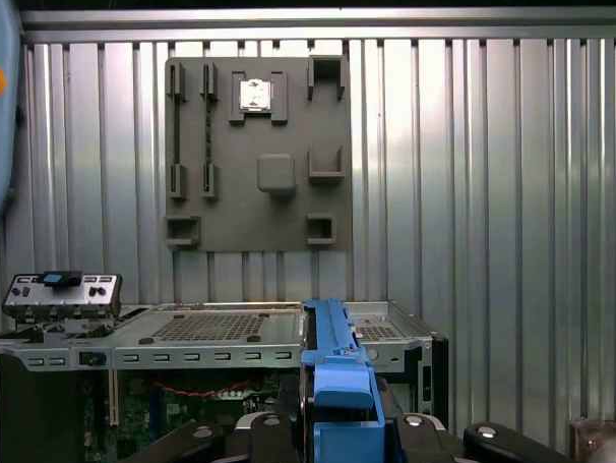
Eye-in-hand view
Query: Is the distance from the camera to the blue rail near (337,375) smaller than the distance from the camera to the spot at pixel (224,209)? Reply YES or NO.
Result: YES.
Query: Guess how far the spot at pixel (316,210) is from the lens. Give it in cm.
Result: Looks like 45.8 centimetres.
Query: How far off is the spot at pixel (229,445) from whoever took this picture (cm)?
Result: I'd say 10.5 centimetres.
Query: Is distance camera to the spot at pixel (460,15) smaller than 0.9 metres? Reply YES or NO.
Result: YES.
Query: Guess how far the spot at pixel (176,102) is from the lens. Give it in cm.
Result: It's 44.3 centimetres away.
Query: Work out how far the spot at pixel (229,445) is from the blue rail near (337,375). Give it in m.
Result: I get 0.037 metres.
